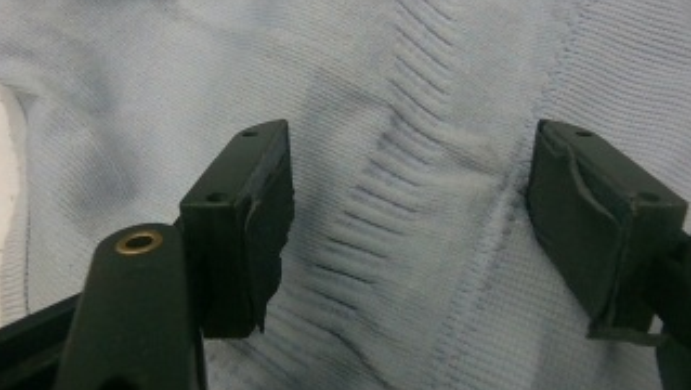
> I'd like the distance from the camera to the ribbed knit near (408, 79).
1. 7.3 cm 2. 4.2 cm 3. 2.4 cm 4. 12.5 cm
4
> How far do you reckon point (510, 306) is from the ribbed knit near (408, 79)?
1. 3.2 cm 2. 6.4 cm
2
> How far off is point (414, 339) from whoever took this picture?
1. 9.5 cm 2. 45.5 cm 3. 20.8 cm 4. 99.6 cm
1
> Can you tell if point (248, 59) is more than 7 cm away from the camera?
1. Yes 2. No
1
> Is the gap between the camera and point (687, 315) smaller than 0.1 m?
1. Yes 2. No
1
